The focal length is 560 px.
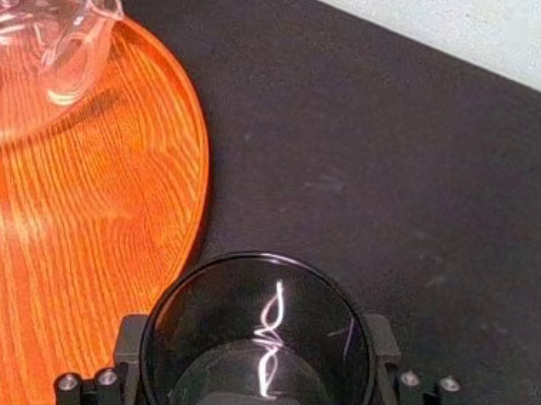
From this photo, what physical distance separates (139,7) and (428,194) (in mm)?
232

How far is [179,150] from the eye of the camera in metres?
0.280

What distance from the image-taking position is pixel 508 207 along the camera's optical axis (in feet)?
0.889

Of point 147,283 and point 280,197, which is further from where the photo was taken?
point 280,197

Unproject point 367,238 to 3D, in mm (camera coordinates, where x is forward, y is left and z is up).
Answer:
(256, -43, -16)

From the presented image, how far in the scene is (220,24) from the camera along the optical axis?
0.361 metres

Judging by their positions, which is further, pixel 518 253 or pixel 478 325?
pixel 518 253

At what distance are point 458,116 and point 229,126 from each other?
12.6 centimetres

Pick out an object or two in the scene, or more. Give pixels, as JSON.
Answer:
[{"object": "glass", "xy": [256, 357]}]

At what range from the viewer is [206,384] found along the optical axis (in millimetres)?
195

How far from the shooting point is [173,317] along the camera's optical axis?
18.0 centimetres

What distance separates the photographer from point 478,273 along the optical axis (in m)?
0.247

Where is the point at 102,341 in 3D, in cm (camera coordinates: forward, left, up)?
(21.4, 6.4, -5.3)

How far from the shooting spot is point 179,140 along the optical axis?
285mm

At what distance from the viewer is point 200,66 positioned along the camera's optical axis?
0.332 m

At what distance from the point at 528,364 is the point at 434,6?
0.712 feet

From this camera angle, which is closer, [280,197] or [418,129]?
[280,197]

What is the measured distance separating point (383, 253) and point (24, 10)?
0.628 feet
